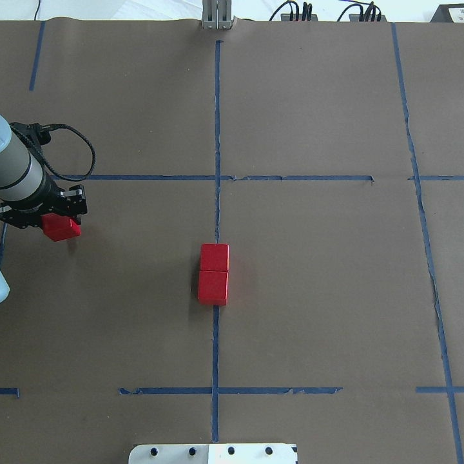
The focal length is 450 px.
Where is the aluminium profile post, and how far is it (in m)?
(216, 14), 0.992 m
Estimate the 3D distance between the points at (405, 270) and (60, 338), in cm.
63.3
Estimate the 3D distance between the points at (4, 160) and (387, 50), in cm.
84.8
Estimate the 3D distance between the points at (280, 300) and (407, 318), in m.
0.23
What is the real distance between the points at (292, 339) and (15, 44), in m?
0.88
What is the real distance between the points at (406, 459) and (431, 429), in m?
0.06
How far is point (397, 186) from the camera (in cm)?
89.5
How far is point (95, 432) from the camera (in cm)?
73.2
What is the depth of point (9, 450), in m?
0.72
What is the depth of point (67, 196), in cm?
72.6
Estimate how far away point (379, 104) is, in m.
0.97
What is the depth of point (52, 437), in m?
0.73
